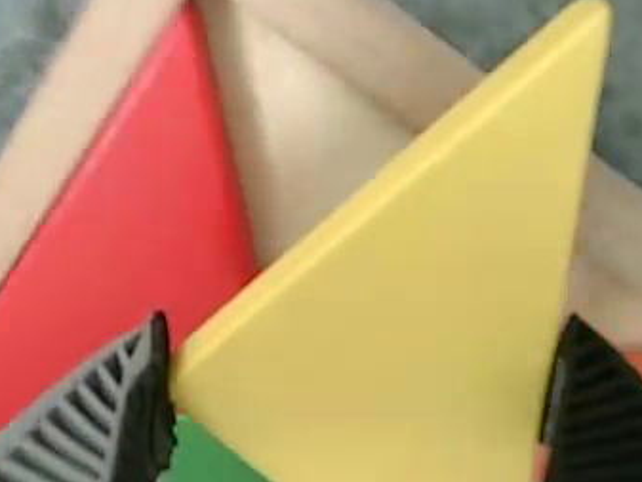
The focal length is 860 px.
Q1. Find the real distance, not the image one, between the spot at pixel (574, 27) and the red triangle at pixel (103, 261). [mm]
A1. About 77 millimeters.

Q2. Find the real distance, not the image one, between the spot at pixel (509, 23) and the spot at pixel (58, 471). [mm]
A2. About 82 millimeters.

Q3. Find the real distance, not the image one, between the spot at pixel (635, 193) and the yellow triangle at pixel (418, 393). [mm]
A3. About 46 millimeters.

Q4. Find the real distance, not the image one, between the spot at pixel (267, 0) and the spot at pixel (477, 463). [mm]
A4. About 67 millimeters.

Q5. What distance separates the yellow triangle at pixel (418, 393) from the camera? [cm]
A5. About 11.0 centimeters.

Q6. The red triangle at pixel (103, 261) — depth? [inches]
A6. About 5.2 inches.

